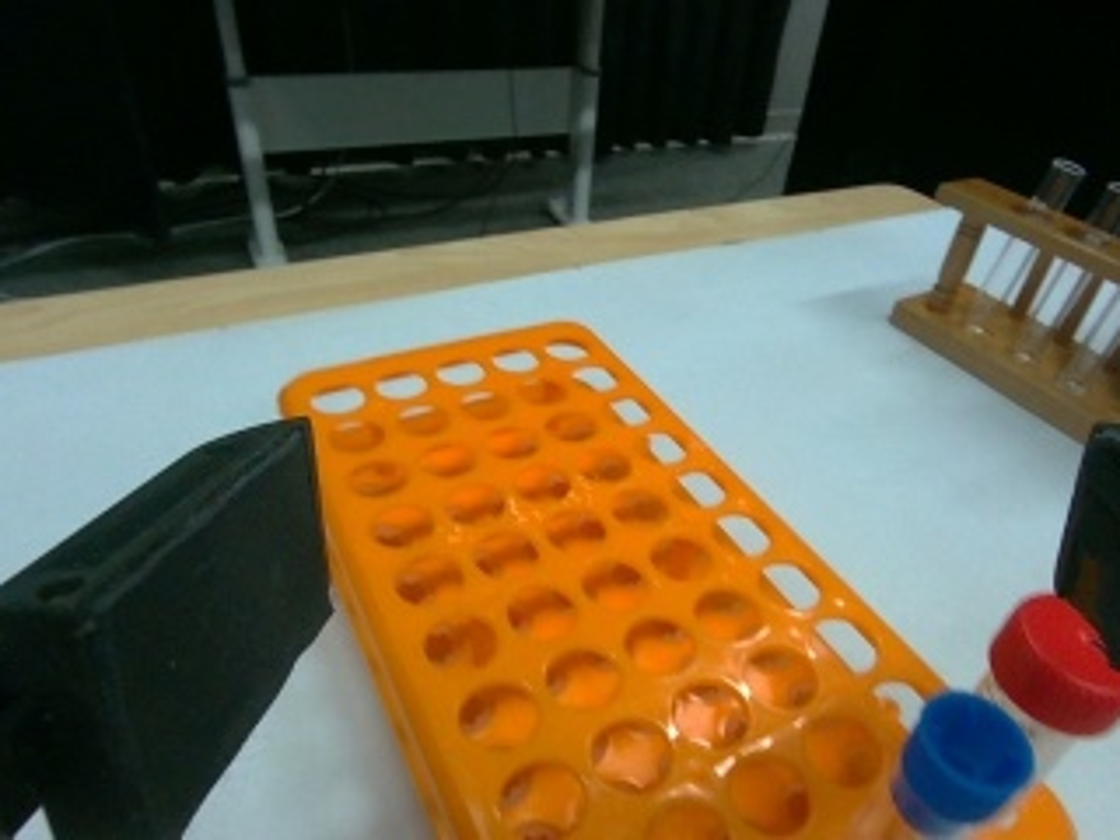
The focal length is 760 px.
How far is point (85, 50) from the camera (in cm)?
129.4
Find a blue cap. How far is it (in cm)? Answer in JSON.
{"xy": [967, 764], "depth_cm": 10.9}
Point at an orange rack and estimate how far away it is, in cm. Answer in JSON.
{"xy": [649, 684], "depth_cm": 18.6}
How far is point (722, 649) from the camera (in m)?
0.196
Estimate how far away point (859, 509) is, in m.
0.320
